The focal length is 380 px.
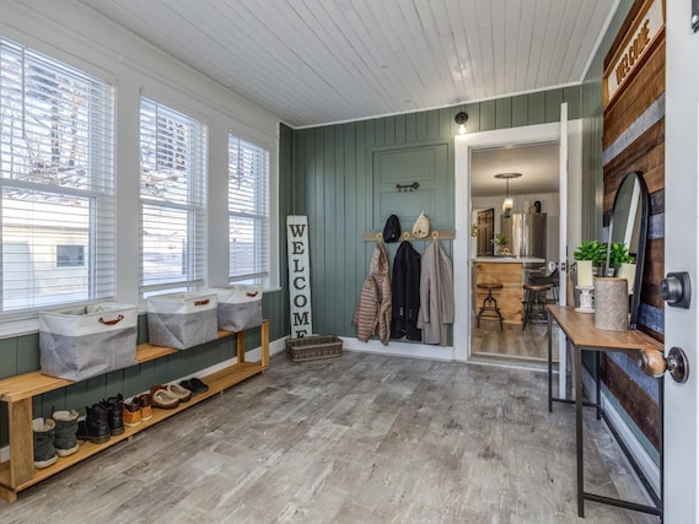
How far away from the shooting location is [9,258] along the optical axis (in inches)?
79.9

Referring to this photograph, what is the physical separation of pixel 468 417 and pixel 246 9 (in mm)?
3019

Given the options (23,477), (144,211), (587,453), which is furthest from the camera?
(144,211)

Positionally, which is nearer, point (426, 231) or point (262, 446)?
point (262, 446)

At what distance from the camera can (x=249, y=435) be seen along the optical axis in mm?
2394

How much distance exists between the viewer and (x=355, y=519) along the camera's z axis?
1.64m

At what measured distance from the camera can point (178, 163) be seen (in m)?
3.08

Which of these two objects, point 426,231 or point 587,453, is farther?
point 426,231

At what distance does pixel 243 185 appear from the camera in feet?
12.6

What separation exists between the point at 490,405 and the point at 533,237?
23.0ft

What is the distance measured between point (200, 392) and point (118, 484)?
1014 millimetres

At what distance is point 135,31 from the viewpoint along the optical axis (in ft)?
8.51

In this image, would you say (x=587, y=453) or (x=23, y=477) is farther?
(x=587, y=453)

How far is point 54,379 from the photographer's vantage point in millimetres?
1990

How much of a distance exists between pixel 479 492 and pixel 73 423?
83.8 inches

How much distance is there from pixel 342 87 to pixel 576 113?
7.16ft

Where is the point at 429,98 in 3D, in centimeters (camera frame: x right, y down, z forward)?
(79, -161, 377)

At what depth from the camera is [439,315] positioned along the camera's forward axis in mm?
3892

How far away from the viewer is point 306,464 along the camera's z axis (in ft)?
6.76

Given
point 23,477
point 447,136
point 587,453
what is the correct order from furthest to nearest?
point 447,136, point 587,453, point 23,477

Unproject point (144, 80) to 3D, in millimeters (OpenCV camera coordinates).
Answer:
(-1463, -1297, 2734)

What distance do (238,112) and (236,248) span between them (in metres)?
1.31

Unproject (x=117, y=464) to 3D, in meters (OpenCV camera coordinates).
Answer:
(-1.24, 1.09, 2.05)
